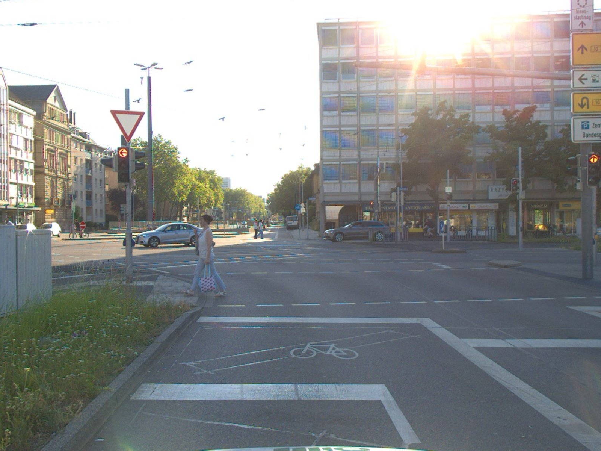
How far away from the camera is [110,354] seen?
239 inches

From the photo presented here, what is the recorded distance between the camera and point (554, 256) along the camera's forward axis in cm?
2377

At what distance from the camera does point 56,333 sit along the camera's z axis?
6987mm

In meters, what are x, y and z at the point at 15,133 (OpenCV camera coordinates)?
(-36.74, -11.25, 77.46)

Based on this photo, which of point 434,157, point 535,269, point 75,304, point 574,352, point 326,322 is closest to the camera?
point 574,352

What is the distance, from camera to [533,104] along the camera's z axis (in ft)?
188

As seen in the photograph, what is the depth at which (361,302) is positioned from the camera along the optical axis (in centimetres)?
1142

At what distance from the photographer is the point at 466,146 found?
57600 millimetres

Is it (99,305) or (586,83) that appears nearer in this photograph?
(99,305)

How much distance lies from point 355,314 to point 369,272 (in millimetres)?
7890

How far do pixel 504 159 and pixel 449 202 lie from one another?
679 cm

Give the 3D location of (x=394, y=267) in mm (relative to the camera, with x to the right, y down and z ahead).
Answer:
(3019, 1263, 19497)

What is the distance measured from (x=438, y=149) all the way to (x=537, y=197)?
10.2 meters

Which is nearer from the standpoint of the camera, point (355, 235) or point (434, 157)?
point (355, 235)

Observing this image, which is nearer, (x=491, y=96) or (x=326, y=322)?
(x=326, y=322)

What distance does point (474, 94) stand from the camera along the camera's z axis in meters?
57.5

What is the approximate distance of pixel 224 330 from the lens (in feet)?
27.6

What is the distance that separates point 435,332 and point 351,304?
2953mm

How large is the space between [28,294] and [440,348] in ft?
17.4

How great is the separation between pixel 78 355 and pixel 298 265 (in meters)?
14.7

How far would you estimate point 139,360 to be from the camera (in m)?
6.12

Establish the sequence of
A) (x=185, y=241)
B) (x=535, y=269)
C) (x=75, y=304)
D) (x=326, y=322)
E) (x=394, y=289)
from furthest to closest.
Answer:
(x=185, y=241)
(x=535, y=269)
(x=394, y=289)
(x=326, y=322)
(x=75, y=304)

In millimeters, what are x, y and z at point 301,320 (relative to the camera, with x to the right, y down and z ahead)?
(19, 1388, 9357)
